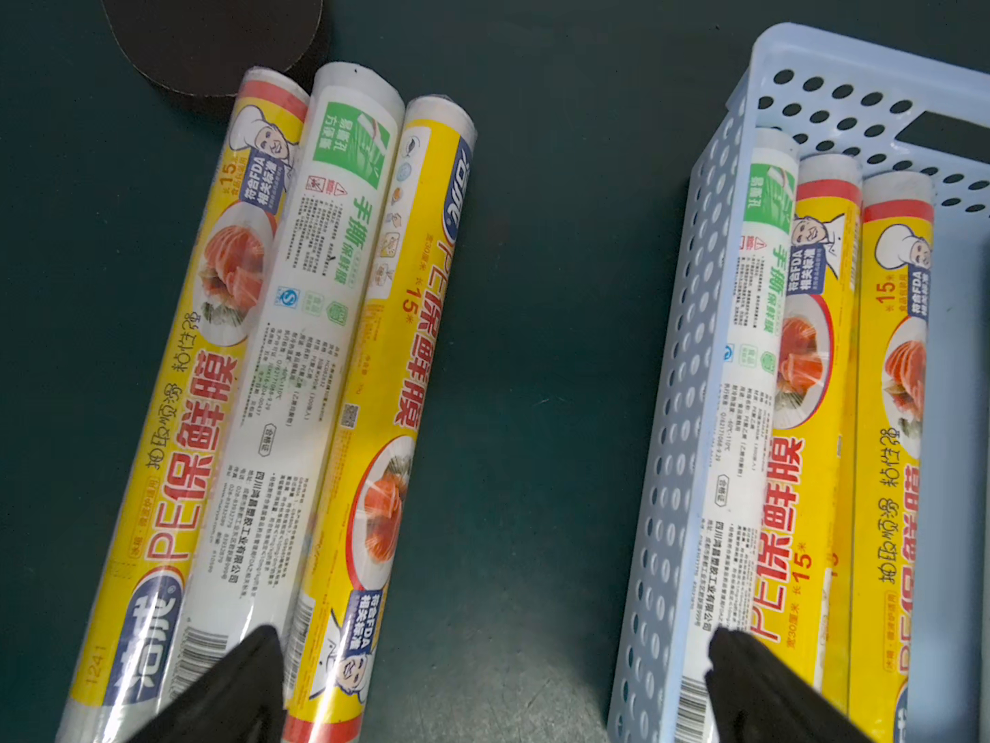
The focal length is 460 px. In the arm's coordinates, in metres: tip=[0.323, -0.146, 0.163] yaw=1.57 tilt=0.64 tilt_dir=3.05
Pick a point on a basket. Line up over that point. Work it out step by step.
Basket: pixel (839, 89)
Where the gripper would land: (485, 552)
Offset right in the image ≈ 0.163 m
Offset up in the image ≈ 0.203 m
Image right, in the arm's axes = (cos(yaw), sin(yaw)) = (cos(1.57), sin(1.57)) = (0.001, 1.000)
Image up, in the arm's axes = (-sin(yaw), cos(yaw)) = (-1.000, 0.001)
Move = offset right * image right + offset up * image up = 0.163 * (0.001, 1.000) + 0.203 * (-1.000, 0.001) = (-0.203, 0.163) m
Goal = tip + move = (0.323, -0.146) + (-0.203, 0.163) = (0.120, 0.017) m
Distance to move = sqrt((-0.203)^2 + 0.163^2) = 0.260 m
Lined up before moving (within 0.02 m)? 0.260 >= 0.02, so no
